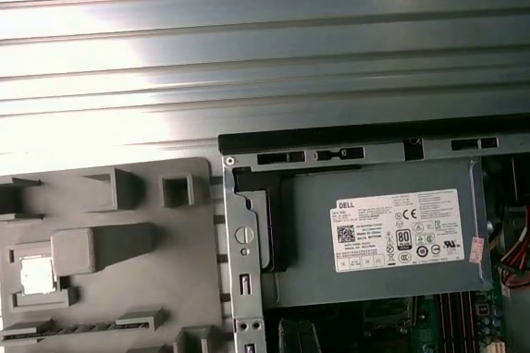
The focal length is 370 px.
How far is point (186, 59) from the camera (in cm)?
38.2
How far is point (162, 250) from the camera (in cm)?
36.8
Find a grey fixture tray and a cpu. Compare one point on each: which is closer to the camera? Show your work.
Grey fixture tray: pixel (107, 246), depth ≈ 25.6 cm
Cpu: pixel (35, 274), depth ≈ 35.3 cm
Comparison: 25.6 < 35.3
Closer: grey fixture tray
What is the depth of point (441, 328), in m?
0.354
